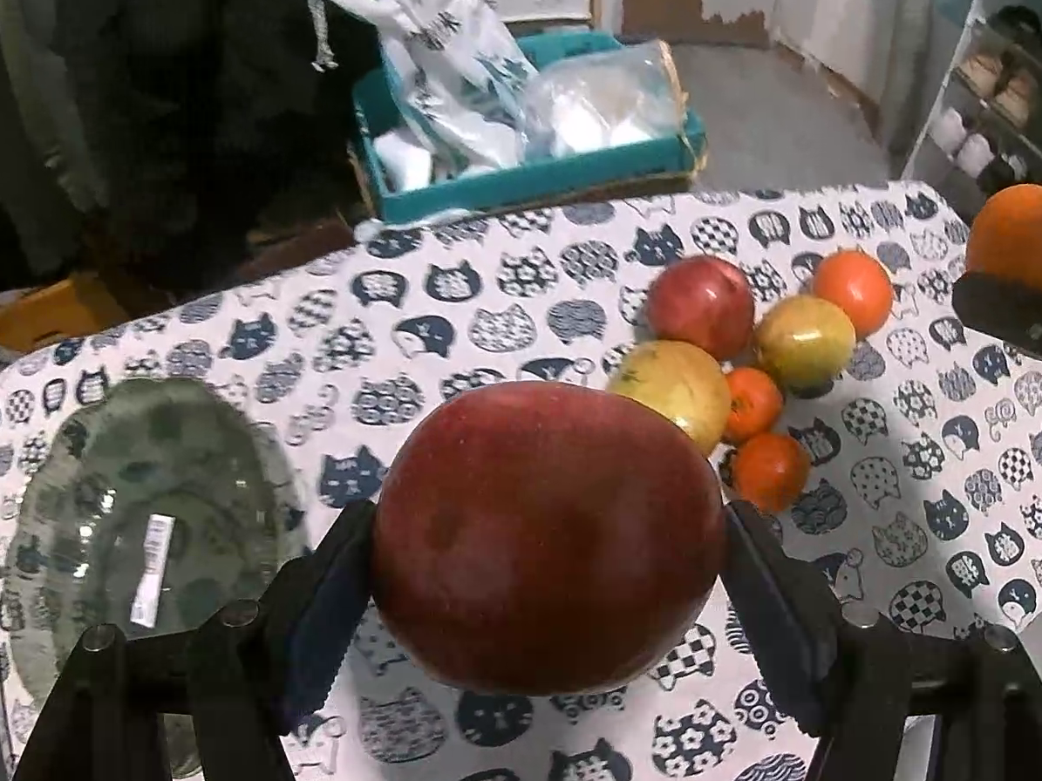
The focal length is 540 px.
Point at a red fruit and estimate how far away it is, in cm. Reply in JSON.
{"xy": [702, 296], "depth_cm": 29.6}
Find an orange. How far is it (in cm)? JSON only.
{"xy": [755, 402], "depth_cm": 29.2}
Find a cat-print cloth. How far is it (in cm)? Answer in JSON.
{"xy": [953, 505], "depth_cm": 28.1}
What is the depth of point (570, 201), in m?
0.52
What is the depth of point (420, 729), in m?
0.20
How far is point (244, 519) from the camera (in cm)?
27.1
